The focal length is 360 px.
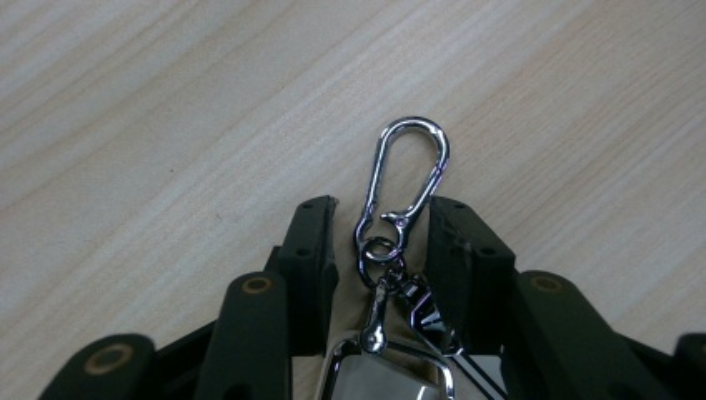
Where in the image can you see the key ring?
(392, 250)

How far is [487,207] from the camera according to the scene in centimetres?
11.5

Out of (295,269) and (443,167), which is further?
(443,167)

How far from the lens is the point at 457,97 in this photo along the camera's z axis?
4.61 inches

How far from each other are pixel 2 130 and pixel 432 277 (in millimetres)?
141

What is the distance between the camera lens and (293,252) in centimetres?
7.1

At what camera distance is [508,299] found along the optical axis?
0.225 feet

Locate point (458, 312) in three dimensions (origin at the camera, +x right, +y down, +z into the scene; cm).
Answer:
(2.2, 2.3, 7.5)

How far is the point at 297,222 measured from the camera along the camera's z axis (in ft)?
0.272

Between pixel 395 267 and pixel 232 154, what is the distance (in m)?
0.063

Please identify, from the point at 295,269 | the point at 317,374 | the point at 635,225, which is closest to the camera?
the point at 295,269

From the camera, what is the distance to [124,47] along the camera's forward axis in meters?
0.116

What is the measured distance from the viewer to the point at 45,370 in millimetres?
109

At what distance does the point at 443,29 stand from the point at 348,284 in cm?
8.7

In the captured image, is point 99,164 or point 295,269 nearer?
point 295,269

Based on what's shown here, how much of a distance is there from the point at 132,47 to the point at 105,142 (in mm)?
32

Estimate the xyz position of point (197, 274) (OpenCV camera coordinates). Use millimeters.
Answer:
(-49, 23, 112)

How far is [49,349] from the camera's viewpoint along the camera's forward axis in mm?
110
